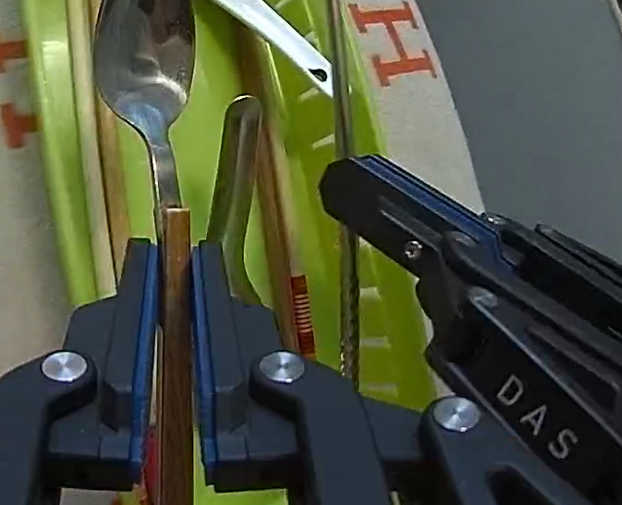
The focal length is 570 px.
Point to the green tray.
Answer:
(43, 37)

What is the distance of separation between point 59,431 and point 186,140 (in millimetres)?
153

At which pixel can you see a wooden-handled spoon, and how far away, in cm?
[146,47], 13.4 cm

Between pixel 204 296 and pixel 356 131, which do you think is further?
pixel 356 131

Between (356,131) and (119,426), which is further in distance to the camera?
(356,131)

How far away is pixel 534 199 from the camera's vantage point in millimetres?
668

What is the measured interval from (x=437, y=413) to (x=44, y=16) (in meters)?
0.186

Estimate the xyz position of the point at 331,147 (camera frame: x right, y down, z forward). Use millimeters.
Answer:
(8, -41, 222)

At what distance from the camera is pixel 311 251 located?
0.238 metres

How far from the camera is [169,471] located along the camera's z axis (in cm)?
12.4

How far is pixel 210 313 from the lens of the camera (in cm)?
9.9

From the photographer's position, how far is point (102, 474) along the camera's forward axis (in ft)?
0.241

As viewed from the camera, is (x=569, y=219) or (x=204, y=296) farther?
(x=569, y=219)

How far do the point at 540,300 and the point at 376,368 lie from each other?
0.381 ft

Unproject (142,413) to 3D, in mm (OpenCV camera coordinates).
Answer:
(-23, 25, 80)

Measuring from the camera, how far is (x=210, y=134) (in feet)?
0.707

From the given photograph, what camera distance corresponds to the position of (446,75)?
71.1 centimetres

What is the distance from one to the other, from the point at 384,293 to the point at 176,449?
0.376 ft

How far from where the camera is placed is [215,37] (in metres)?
0.218
